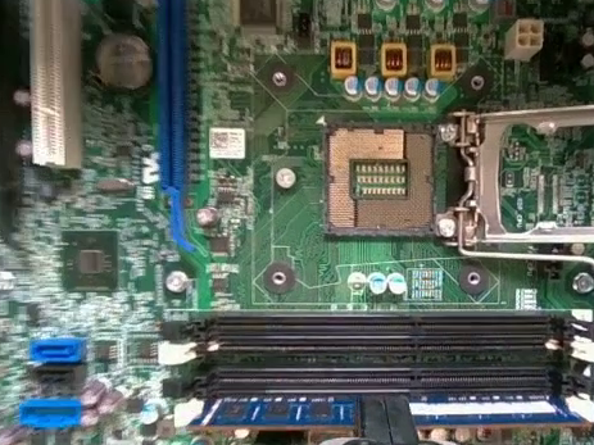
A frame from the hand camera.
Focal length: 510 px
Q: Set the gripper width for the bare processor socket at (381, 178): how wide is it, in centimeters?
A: 4
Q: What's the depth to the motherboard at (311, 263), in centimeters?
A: 20
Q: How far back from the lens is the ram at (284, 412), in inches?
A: 7
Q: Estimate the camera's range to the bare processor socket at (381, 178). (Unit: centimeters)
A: 19
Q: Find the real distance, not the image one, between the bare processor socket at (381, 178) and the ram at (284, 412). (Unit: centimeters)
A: 9
